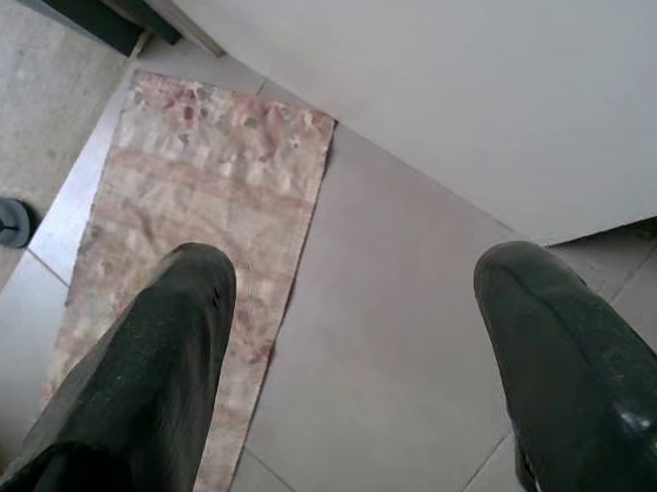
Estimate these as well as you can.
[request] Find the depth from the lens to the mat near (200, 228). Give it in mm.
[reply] 768 millimetres
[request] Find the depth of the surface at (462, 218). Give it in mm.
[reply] 653 millimetres
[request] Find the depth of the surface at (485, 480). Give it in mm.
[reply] 638 millimetres
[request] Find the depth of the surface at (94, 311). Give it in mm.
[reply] 818 millimetres
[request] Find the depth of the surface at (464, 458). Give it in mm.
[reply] 647 millimetres
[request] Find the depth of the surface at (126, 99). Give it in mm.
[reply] 825 millimetres
